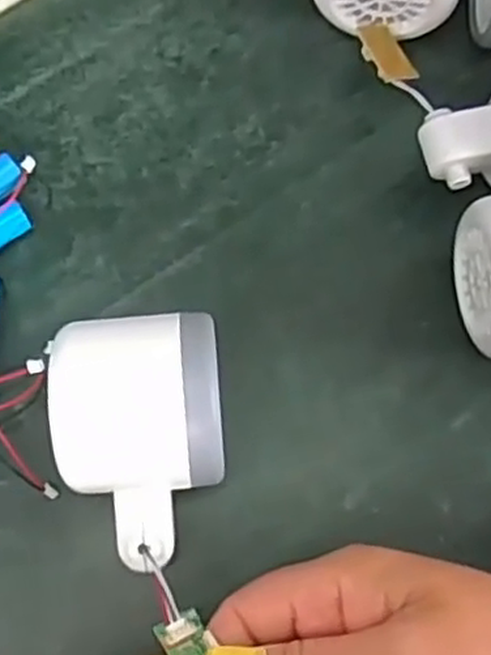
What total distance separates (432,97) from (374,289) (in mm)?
80

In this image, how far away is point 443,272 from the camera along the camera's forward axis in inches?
12.80

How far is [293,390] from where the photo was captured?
0.314m

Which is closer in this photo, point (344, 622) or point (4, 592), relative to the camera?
point (344, 622)

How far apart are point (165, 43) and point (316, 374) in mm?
157

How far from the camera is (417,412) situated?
1.032 ft

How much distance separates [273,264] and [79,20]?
14.0 centimetres

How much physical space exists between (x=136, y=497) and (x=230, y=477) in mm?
44

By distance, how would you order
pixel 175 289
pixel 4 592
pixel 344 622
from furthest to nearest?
pixel 175 289 > pixel 4 592 > pixel 344 622

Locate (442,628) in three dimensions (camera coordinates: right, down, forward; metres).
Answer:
(0.052, 0.079, 0.216)

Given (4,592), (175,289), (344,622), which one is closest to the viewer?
(344,622)

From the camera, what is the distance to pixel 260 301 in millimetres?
322

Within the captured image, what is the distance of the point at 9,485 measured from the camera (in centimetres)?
29.7

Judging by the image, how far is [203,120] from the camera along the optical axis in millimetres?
342

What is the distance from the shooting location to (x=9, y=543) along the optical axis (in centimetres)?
29.3

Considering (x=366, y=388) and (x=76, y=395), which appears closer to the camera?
(x=76, y=395)

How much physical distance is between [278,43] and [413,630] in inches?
9.60

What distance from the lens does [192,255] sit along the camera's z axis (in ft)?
1.069

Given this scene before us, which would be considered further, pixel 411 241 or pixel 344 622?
pixel 411 241

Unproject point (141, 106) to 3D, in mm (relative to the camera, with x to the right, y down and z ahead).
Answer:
(-44, -93, 343)

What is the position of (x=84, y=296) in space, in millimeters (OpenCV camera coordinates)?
(-64, -12, 320)

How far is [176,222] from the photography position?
32.9cm

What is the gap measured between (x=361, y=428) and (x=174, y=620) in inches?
4.13
